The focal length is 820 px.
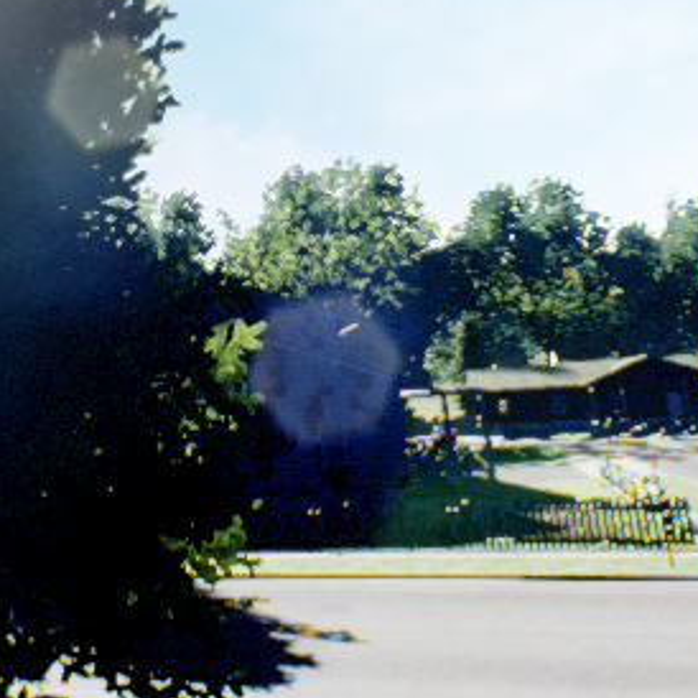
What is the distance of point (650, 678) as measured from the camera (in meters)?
13.9

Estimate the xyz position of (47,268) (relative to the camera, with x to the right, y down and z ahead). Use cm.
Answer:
(-280, -74, 714)

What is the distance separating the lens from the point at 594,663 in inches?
573

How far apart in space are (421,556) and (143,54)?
1738 cm

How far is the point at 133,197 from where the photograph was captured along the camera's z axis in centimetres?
904

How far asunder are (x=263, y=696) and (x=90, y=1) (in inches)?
402

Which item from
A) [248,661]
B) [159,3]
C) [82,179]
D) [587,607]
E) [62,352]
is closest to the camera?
[62,352]

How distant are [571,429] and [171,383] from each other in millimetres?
64495

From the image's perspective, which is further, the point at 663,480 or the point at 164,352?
the point at 663,480

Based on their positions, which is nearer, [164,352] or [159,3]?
[164,352]

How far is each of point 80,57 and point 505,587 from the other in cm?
1507

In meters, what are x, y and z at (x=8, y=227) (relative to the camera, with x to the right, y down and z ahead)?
(-3.42, -1.21, 7.61)

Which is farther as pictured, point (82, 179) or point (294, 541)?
point (294, 541)

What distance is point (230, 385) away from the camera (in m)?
9.74

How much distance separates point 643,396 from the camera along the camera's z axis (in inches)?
3378

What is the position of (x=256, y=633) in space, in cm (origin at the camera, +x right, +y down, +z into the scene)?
(-195, 520, 1647)

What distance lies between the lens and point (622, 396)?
81.2 meters

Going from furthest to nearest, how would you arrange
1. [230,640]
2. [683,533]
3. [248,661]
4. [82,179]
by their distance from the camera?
[683,533], [230,640], [248,661], [82,179]

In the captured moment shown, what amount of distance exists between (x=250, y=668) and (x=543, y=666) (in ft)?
15.0

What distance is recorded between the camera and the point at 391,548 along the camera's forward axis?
965 inches

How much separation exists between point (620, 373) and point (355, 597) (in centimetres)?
6646

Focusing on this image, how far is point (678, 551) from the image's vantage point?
23.1m

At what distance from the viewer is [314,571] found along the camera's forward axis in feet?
70.7
